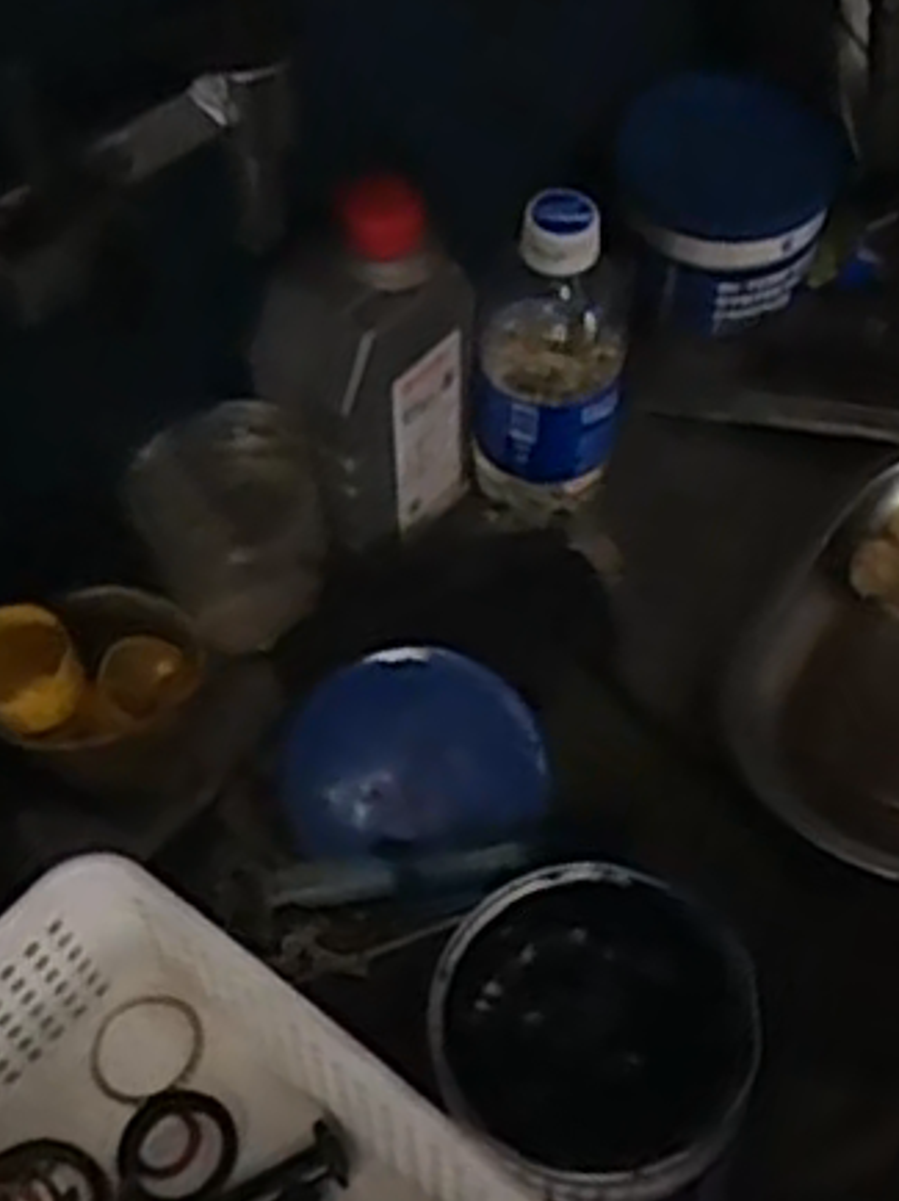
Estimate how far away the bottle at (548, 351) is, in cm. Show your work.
Edge pixels: (569, 187), (538, 516)
True size ≈ 13.5 cm
Apparent size = √((569 − 538)² + (516 − 187)²) = 330 px
Focal length ≈ 1620 px
Distance = focal length × true size / apparent size = 1620 × 13.5 / 330 = 66.3 cm
